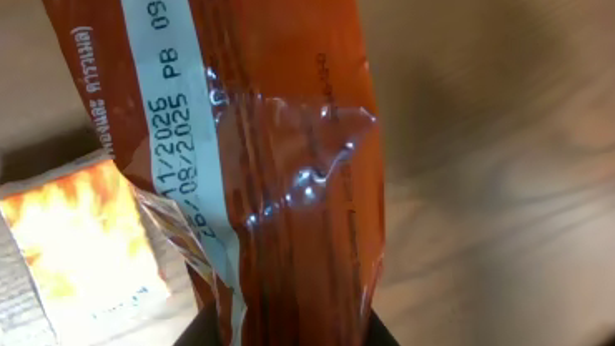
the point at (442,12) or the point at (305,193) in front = The point at (305,193)
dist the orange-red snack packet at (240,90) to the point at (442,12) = 29.2 cm
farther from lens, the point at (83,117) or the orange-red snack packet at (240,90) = The point at (83,117)
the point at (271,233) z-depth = 7.3 cm
